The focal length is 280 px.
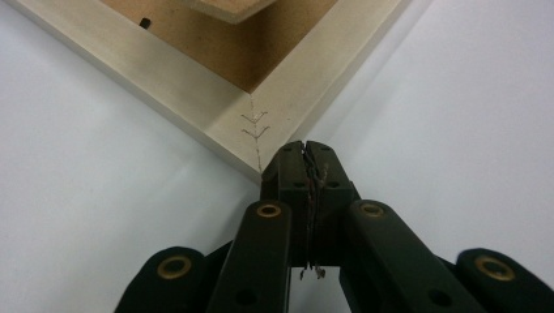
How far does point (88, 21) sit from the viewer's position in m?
0.153

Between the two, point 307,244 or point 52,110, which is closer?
point 307,244

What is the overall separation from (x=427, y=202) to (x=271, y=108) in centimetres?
7.8

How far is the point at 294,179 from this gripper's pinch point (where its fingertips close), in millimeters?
31

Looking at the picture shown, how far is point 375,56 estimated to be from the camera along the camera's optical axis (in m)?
0.150

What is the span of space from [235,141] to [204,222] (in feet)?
0.106

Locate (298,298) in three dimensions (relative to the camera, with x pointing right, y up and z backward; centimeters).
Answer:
(0.7, -4.5, -9.0)

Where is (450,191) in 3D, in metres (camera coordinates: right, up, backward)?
(0.075, -0.015, -0.123)

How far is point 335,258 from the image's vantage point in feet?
0.263

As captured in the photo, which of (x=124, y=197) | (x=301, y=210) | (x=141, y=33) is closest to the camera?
(x=301, y=210)

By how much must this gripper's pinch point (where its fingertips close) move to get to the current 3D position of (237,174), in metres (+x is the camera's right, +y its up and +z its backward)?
(-0.026, 0.001, -0.001)

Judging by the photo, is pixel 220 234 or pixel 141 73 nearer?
pixel 220 234

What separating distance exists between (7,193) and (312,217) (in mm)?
141

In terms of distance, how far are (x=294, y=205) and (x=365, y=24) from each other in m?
0.115

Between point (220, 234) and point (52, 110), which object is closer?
point (220, 234)

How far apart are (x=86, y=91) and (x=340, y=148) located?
5.31 inches

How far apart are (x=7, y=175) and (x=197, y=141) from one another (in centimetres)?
9.3

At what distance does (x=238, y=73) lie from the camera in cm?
13.6

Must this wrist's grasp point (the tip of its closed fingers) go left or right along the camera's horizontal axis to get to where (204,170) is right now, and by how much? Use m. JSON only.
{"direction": "left", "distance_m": 0.039}

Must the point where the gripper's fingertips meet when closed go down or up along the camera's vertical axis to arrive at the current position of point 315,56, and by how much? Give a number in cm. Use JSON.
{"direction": "up", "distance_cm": 5.6}

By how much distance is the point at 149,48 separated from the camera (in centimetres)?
14.2

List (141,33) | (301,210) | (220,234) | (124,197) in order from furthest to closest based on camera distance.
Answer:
(141,33) > (124,197) > (220,234) > (301,210)

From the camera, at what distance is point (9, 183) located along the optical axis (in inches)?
5.11

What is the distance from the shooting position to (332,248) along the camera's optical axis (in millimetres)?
80

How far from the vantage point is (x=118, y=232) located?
120 millimetres

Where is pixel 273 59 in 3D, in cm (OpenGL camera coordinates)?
(-0.2, 4.9, -14.2)

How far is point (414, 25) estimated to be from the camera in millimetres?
160
